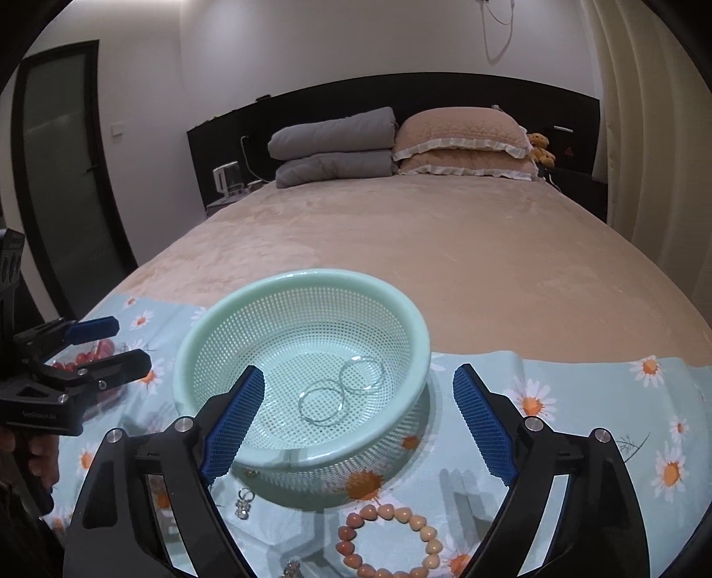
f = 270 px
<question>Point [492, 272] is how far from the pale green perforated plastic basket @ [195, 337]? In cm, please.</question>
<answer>About 39.7 centimetres, straight-line.</answer>
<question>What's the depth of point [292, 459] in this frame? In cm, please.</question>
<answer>That's 12.4 centimetres.</answer>
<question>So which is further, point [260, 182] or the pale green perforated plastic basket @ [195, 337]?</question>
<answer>Point [260, 182] is further away.</answer>
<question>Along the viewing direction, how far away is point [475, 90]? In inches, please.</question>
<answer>Roughly 44.2 inches.</answer>
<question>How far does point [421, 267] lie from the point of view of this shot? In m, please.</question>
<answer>Somewhere near 0.415 metres.</answer>
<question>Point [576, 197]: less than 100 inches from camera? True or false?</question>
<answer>True</answer>
